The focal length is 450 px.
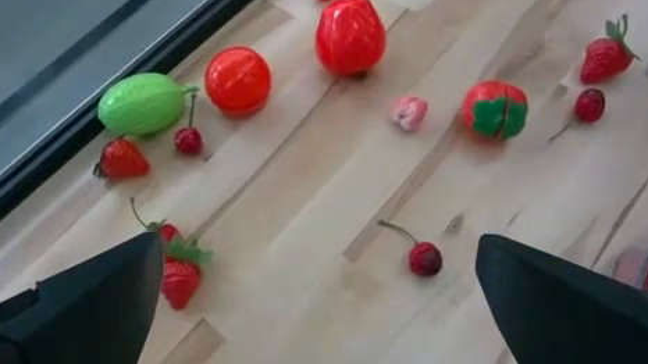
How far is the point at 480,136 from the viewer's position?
36.1cm

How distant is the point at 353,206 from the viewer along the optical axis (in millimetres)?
340

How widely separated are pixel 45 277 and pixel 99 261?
302mm

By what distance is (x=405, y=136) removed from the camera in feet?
1.194

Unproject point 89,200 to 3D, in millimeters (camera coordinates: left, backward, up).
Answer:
(192, -352, -15)

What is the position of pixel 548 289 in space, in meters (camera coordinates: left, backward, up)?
(-0.041, -0.087, -0.020)

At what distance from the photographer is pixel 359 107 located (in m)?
0.378

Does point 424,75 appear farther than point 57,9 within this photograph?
No

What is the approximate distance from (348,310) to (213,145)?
17.1 cm

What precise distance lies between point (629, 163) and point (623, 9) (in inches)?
6.11

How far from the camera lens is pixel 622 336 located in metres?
0.072

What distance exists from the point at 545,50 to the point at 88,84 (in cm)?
153.3

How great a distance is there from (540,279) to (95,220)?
340 millimetres

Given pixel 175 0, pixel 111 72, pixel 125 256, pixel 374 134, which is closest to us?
pixel 125 256

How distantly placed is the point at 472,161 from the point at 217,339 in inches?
8.90

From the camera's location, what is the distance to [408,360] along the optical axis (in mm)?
293

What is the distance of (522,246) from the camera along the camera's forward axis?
0.101 m

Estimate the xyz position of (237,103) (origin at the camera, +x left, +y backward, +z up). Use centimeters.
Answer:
(7.0, -35.6, 6.3)

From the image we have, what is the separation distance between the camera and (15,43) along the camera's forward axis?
163.3 centimetres

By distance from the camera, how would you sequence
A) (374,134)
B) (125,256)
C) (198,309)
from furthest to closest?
(374,134) > (198,309) > (125,256)

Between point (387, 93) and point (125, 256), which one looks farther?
point (387, 93)

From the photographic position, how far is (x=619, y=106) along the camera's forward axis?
0.367 meters
